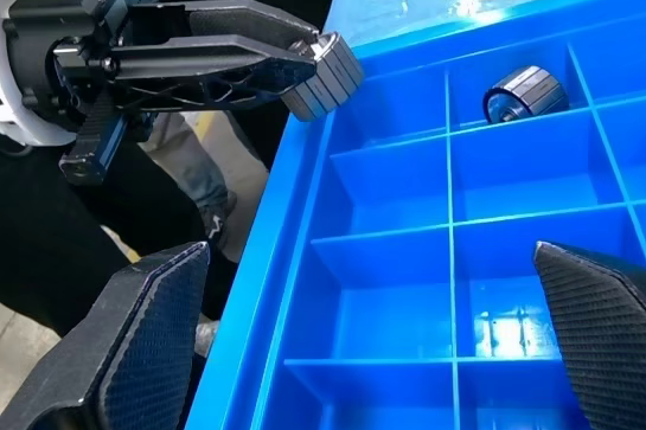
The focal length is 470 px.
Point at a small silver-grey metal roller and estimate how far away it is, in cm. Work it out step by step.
Position in the image: (339, 76)
Opposite edges: (281, 97), (352, 52)
Size in pixels = √((352 - 281)² + (97 - 52)²) = 84 px
Actual size ≈ 3.2 cm
Distance from the camera = focal length · actual size / size in pixels = 470 · 3.2 / 84 = 17.9 cm
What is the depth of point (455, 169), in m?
0.203
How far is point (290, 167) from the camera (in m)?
0.193
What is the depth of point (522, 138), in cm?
18.8
